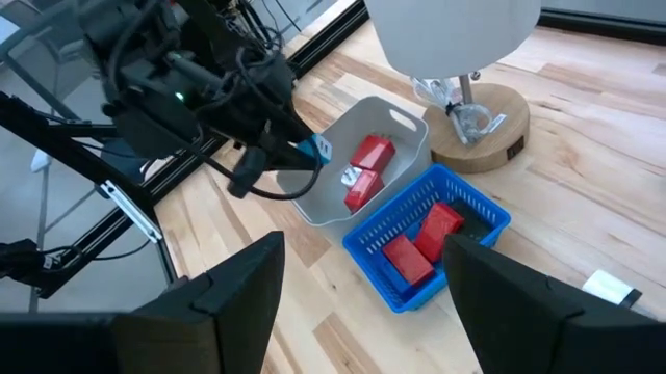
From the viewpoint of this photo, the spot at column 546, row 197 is 392 mm away.
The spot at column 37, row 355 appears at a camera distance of 36 mm.
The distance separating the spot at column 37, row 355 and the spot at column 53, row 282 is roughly 904 mm.
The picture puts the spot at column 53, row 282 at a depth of 716 mm.
